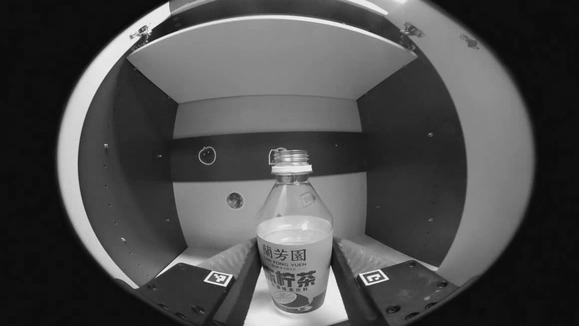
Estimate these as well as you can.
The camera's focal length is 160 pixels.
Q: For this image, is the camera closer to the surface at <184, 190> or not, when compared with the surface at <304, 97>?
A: Yes
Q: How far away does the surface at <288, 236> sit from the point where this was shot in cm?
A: 9 cm
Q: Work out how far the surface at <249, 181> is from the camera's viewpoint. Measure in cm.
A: 30 cm
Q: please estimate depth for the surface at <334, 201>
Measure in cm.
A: 32 cm
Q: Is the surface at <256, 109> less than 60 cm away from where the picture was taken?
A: Yes
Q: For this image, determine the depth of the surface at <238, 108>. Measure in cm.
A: 31 cm
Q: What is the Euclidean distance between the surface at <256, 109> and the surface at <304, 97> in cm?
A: 11 cm
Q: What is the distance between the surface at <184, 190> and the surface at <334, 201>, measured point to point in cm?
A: 32 cm
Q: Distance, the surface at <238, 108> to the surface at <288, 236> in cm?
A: 30 cm
